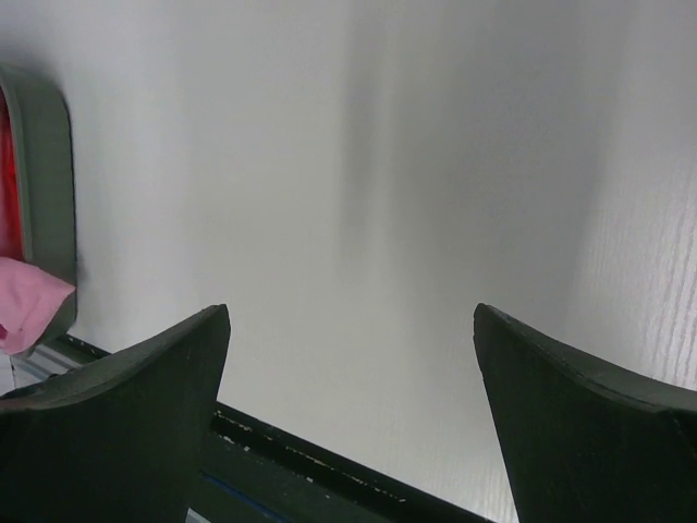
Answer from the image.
the surface at (484, 265) distance to camera: 25.3cm
nearer of the surface at (43, 402) and the surface at (13, 243): the surface at (43, 402)
relative depth the surface at (536, 123) wrt the surface at (208, 329): 9.6cm
the surface at (195, 183) depth estimate: 37.6cm
the surface at (220, 418) z distance from camera: 43.0cm
direct distance the surface at (220, 418)–the surface at (13, 243): 29.4cm
